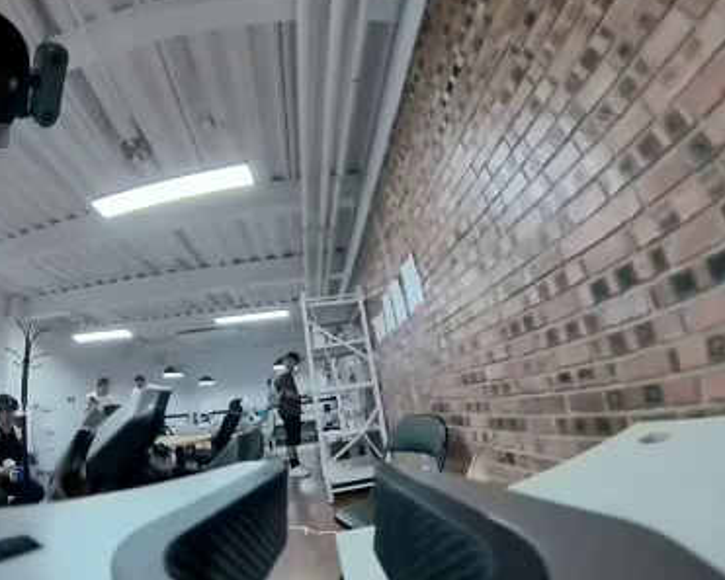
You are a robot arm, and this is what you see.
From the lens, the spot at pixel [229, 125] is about 2.0 metres away.
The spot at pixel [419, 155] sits 1.4 metres from the camera.
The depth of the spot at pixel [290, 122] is 2.2 metres.
